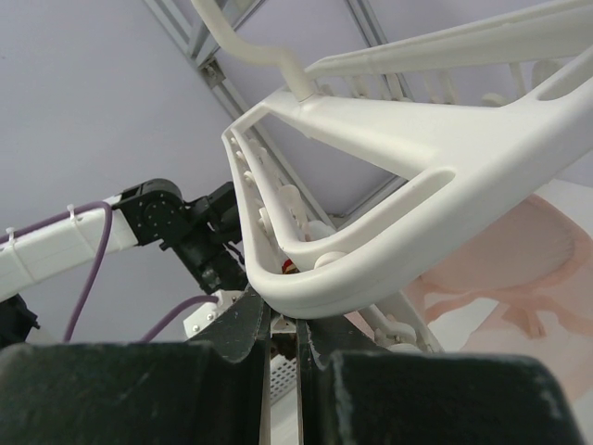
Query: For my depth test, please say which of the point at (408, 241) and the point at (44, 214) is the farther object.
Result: point at (44, 214)
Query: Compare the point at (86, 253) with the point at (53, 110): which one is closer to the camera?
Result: point at (86, 253)
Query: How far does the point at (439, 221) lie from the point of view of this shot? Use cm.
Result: 9
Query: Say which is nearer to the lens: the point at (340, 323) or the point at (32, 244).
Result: point at (340, 323)
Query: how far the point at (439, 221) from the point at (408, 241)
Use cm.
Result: 1
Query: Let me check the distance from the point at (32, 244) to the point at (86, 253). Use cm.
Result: 5
